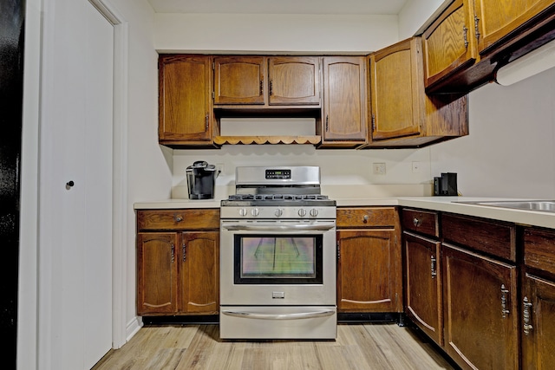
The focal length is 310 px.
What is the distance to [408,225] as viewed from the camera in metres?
2.04

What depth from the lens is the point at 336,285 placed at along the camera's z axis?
209cm

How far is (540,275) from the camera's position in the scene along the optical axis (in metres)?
1.01

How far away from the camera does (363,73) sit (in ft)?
8.12

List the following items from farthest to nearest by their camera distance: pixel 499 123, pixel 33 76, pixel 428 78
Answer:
pixel 499 123
pixel 428 78
pixel 33 76

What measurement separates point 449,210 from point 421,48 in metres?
1.25

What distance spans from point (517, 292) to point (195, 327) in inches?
72.9

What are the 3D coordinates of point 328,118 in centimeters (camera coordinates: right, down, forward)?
(41, -54, 246)

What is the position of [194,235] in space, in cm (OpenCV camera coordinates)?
(-56, 34, 209)

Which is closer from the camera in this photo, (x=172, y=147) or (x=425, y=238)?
(x=425, y=238)

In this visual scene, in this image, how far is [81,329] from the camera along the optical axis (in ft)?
5.04

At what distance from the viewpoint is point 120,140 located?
188 centimetres

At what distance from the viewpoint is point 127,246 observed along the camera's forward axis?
6.39 ft

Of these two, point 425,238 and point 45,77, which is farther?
point 425,238

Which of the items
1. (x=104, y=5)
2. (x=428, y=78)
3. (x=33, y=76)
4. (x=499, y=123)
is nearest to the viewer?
(x=33, y=76)

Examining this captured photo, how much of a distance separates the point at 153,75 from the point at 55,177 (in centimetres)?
135

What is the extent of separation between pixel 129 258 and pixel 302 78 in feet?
6.02

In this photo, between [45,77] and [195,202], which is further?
[195,202]

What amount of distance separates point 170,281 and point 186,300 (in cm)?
17

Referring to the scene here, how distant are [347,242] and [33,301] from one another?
5.59 ft

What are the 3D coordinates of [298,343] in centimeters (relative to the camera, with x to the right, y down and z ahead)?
(13, 99, 191)

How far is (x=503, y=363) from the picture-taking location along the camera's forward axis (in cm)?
115

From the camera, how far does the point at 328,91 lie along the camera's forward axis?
8.09 ft
